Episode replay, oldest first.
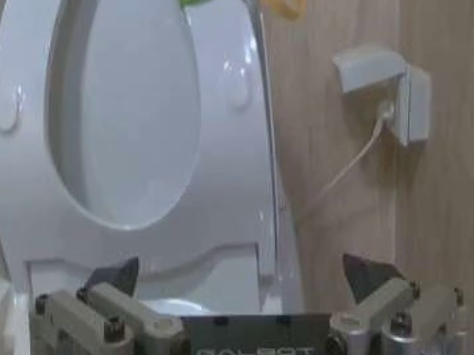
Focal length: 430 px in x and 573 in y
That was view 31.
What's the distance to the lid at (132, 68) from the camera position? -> The lid at (132, 68) sits about 59.4 cm away.
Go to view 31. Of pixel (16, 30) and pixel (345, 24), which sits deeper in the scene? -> Pixel (345, 24).
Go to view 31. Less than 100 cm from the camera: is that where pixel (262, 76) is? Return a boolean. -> True
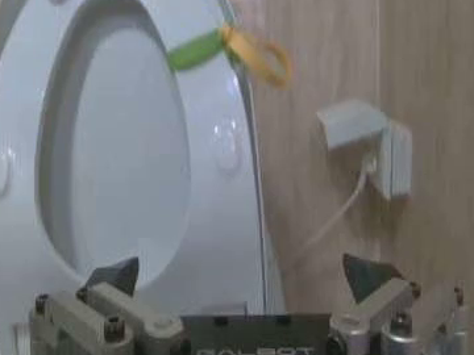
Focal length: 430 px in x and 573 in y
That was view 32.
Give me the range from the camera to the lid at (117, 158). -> It's 61.1 cm away.
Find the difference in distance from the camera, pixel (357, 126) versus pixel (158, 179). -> I'd say 18.2 cm.
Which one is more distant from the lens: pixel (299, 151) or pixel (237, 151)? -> I think pixel (299, 151).
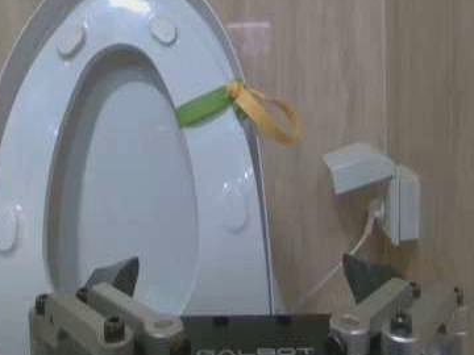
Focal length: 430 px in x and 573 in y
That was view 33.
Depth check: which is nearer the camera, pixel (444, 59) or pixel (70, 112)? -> Pixel (70, 112) is closest.
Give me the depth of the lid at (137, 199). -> The lid at (137, 199) sits about 61.5 cm away.
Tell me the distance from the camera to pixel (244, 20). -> 87.0 cm.
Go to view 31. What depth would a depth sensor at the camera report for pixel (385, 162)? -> Maybe 93.6 cm.
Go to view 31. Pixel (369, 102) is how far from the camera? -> Roughly 90.5 cm from the viewpoint.
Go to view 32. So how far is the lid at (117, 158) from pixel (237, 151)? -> It comes to 18.5 cm.
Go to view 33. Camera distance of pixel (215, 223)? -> 54.6 cm.
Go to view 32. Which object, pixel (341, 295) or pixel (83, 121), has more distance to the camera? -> It's pixel (341, 295).
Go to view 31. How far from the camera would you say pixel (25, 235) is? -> 56.6 cm.
